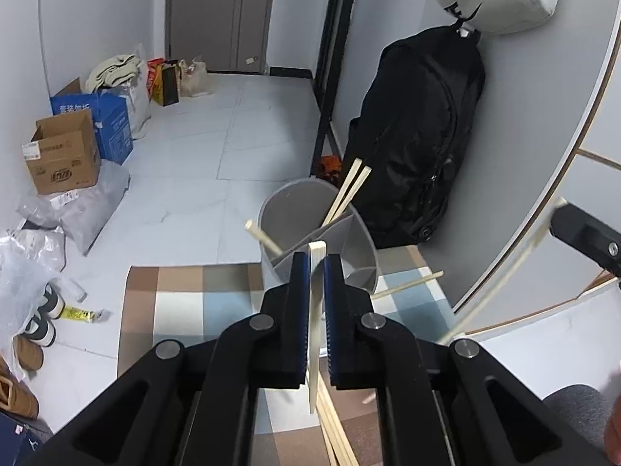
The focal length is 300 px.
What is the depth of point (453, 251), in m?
0.539
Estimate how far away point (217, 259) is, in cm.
91.6
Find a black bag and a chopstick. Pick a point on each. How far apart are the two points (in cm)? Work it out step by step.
Black bag: at (411, 131), depth ≈ 45.0 cm
Chopstick: at (357, 162), depth ≈ 29.2 cm
Gap across the image ≈ 12.8 cm
Depth gap = 45.0 − 29.2 = 15.8 cm
Straight-line distance = √(gap across the image² + depth gap²) = √(12.8² + 15.8²) = 20.3 cm
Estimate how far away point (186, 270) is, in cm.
38.4
